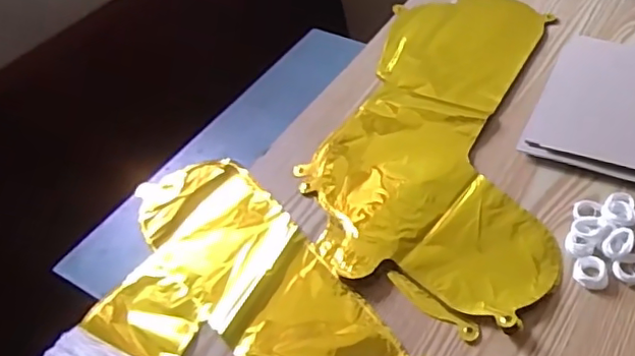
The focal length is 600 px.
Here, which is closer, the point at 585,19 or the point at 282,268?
the point at 282,268

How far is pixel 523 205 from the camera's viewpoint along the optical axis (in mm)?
517

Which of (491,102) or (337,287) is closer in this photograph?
(337,287)

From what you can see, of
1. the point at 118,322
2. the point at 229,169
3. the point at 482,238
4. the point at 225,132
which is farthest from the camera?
the point at 225,132

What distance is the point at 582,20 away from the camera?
2.148 feet

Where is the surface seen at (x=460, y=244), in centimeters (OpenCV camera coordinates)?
(12.4, 5.8, 50.3)

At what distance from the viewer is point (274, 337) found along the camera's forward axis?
0.499 m

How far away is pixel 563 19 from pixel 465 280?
36.8 centimetres

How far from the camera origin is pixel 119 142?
1.092 m

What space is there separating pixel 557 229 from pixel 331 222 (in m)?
0.202

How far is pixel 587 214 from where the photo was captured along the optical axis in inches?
19.18

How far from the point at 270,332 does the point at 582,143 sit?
326mm

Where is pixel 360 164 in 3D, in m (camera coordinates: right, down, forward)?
(0.044, -0.013, 0.578)

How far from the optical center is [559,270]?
0.466 meters

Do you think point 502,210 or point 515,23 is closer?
point 502,210

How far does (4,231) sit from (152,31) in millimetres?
382

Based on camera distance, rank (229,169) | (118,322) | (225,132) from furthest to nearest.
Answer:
1. (225,132)
2. (229,169)
3. (118,322)

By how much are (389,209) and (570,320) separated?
184mm

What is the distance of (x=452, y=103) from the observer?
0.608 m

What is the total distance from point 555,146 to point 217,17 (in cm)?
76.8

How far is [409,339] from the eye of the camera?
466 mm

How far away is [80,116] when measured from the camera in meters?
1.034

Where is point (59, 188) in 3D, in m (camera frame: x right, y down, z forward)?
(-0.393, 0.016, 1.055)
